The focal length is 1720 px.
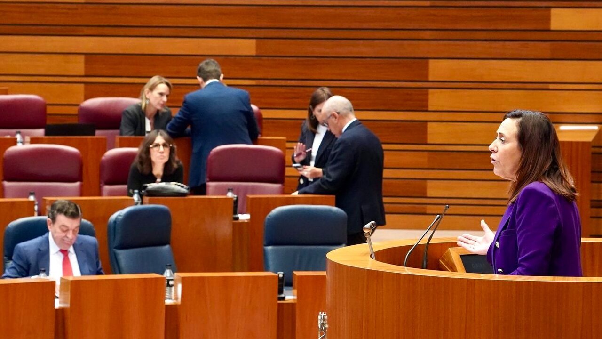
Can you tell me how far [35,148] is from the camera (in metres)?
9.86

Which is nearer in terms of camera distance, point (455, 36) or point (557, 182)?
point (557, 182)

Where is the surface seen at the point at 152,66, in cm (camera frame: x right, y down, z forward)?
(-122, -85, 1410)

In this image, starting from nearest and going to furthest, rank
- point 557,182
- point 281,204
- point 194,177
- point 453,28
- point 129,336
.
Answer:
point 557,182, point 129,336, point 281,204, point 194,177, point 453,28

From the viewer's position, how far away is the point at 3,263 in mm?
7762

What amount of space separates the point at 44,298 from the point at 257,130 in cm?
537

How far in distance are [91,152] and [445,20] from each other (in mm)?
3703

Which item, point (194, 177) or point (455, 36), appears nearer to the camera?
point (194, 177)

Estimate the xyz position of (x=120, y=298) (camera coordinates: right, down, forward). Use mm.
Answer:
(-664, 474, 6301)

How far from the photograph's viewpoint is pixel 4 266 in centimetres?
776

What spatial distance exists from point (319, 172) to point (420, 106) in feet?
14.5

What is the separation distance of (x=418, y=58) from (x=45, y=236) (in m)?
6.46

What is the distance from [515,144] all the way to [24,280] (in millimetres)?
2580

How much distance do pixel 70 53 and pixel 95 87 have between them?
347 millimetres

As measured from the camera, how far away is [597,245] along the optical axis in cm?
495

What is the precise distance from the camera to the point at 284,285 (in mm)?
8328

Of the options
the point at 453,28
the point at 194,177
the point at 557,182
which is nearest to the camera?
the point at 557,182

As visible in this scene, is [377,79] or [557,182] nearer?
[557,182]

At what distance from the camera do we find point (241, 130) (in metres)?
11.0

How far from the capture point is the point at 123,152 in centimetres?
1016

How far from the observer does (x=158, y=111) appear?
11.6m

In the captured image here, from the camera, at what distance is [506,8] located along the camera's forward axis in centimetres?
1352

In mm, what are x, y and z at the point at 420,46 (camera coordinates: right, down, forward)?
(949, -975, 13664)
